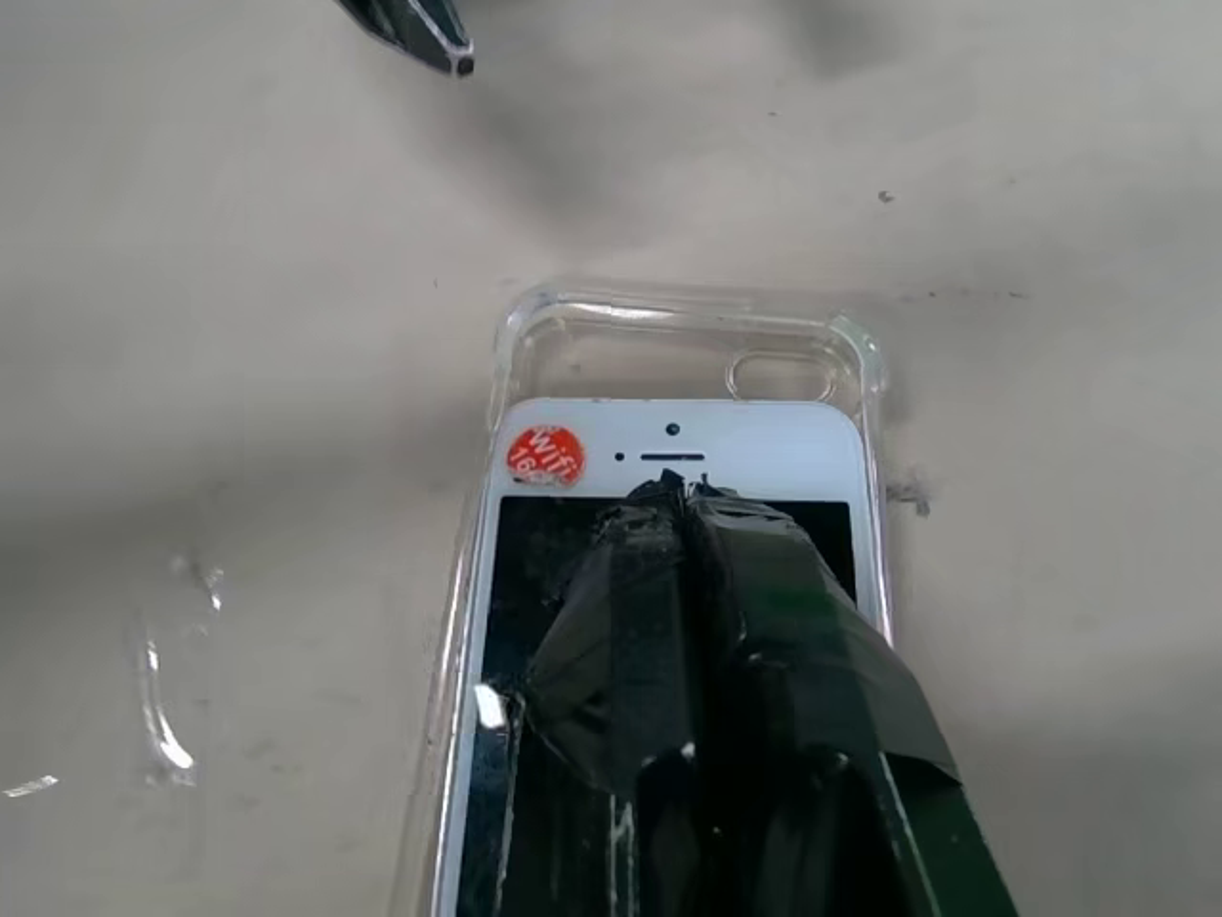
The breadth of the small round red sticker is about 0.01 m.
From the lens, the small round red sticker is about 0.11 m away.
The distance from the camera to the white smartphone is 0.11 m.
